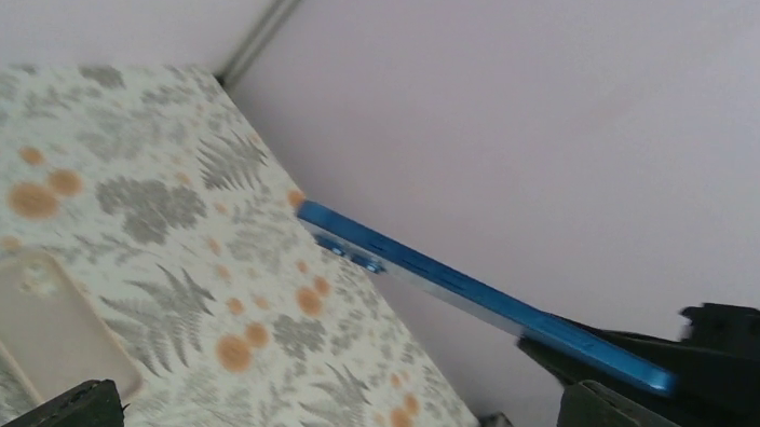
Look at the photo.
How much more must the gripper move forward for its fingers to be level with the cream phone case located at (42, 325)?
Counting only the direction the gripper points, the cream phone case located at (42, 325) is ahead of the jaw tips by 234mm.
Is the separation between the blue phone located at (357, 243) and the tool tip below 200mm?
yes
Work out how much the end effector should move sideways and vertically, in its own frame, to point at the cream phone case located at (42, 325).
To center the cream phone case located at (42, 325) on the tool axis, the gripper moves 238mm to the left and 150mm down.
